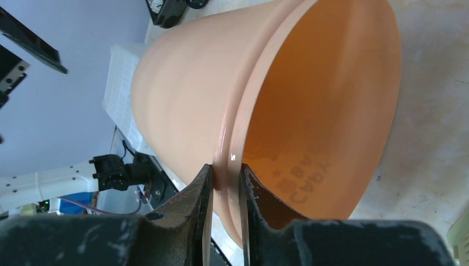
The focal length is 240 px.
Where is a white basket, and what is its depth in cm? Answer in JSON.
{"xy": [126, 52], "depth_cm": 58.1}
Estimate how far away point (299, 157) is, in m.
0.267
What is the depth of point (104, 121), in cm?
85.5
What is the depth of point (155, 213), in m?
0.074
